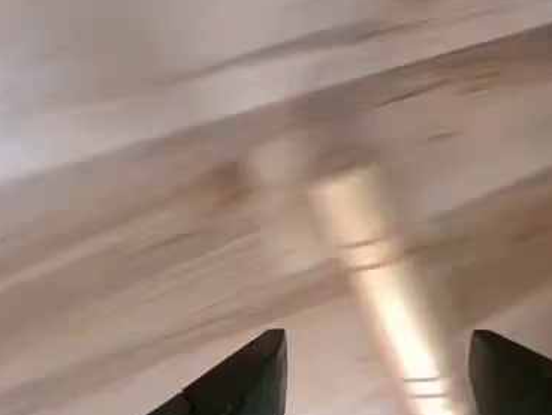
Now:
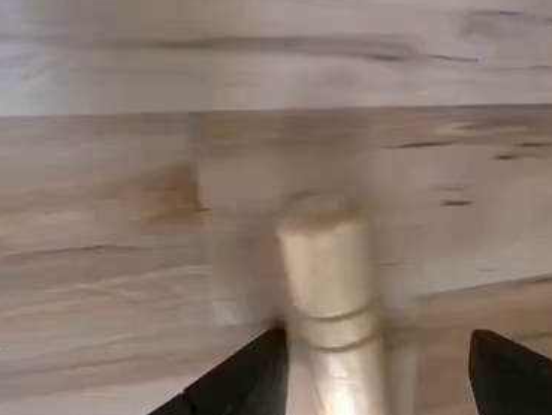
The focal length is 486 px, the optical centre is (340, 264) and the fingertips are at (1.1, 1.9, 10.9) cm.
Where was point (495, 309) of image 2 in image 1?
[499, 213]
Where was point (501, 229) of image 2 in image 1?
[485, 150]
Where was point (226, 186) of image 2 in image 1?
[267, 166]
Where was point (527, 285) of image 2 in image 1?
[518, 188]
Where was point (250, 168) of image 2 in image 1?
[279, 148]
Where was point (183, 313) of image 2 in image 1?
[262, 269]
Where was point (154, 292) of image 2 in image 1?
[238, 258]
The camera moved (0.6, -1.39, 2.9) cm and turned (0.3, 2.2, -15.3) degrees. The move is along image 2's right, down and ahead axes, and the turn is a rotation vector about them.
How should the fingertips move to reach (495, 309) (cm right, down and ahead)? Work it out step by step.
Match in image 1: (499, 213)
Lens distortion: small
With the camera's turn undone = (499, 213) rotated by (-0.3, -2.2, 15.3) degrees = (486, 257)
Shift in y = 257 - 309 = -52 px
Pixels from centre = 257 - 264 = -7 px
Depth = (focal length * move down - pixels from centre * move ahead) / shift = (486 * (-1.39) - (-7) * 2.9) / (-52) = (-675.54 - (-20.3)) / (-52) = -655.24 / (-52) = 12.6 cm
Right of the camera = (x - centre x) * depth / focal length = (495 - 340) * 12.6 / 486 = 4.0 cm
Down from the camera = (y - centre y) * depth / focal length = (309 - 264) * 12.6 / 486 = 1.2 cm
From the fingertips = (right, down, depth) - fingertips = (4.0, 1.2, 12.6) - (1.1, 1.9, 10.9) = (2.9, -0.7, 1.7) cm
Between the fingers? no
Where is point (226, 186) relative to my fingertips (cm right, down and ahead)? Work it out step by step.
Match in image 1: (267, 166)
Lens distortion: small
With the camera's turn undone = (267, 166) rotated by (-0.3, -2.2, 15.3) degrees = (276, 150)
Shift in x = 276 - 226 = 50 px
Pixels from centre = 276 - 340 = -64 px
Depth = (focal length * move right - pixels from centre * move ahead) / shift = (486 * 0.6 - (-64) * 2.9) / 50 = (291.6 - (-185.6)) / 50 = 477.2 / 50 = 9.5 cm
Right of the camera = (x - centre x) * depth / focal length = (226 - 340) * 9.5 / 486 = -2.2 cm
Down from the camera = (y - centre y) * depth / focal length = (186 - 264) * 9.5 / 486 = -1.5 cm
From the fingertips = (right, down, depth) - fingertips = (-2.2, -1.5, 9.5) - (1.1, 1.9, 10.9) = (-3.3, -3.4, -1.4) cm
Between the fingers? no
